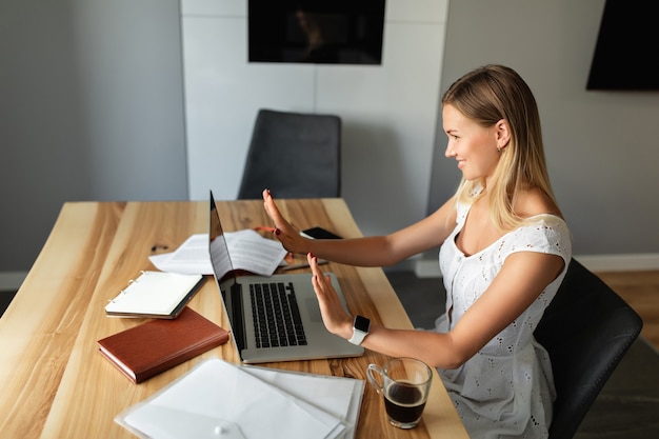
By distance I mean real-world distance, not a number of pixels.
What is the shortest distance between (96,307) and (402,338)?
0.70m

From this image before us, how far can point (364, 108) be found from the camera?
119 inches

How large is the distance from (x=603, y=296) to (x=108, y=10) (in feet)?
8.00

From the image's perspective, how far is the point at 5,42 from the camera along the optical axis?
2.75 metres

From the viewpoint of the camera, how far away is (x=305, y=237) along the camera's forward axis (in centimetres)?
168

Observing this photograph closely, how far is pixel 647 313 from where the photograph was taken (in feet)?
10.2

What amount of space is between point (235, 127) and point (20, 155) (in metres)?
1.03

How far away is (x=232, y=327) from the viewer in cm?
116

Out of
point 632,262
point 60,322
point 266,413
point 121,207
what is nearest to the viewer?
point 266,413

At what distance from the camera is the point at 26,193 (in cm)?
300

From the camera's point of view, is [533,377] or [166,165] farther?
[166,165]

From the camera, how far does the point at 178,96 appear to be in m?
2.99

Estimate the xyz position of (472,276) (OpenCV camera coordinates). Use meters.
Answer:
(0.33, 0.13, 1.43)

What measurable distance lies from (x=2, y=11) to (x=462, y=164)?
231 cm

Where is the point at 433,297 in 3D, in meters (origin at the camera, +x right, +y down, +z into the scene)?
(0.53, 0.40, 3.15)

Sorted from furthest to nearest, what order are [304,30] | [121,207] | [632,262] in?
[632,262] > [304,30] > [121,207]

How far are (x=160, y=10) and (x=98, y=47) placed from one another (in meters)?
0.34

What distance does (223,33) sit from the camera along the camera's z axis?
2.80 m

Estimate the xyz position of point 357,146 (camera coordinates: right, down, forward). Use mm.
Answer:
(140, -365, 3092)

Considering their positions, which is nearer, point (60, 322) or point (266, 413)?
point (266, 413)

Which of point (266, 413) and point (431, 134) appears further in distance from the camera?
point (431, 134)

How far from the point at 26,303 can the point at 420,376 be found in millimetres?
903

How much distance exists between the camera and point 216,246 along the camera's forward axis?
129cm
